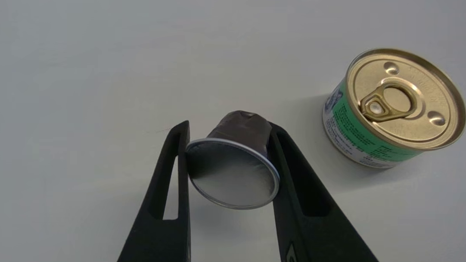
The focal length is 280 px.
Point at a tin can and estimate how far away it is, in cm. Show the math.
Position in the image: (395, 106)
Edge pixels: (343, 79), (444, 146)
Span in the image = √((444 - 343)² + (146 - 79)²) = 121 px
True span ≈ 6.1 cm
Depth = focal length · true span / span in the image = 280 · 6.1 / 121 = 14.1 cm
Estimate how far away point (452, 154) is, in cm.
18.3
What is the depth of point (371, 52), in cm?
16.3
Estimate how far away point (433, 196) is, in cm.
16.8
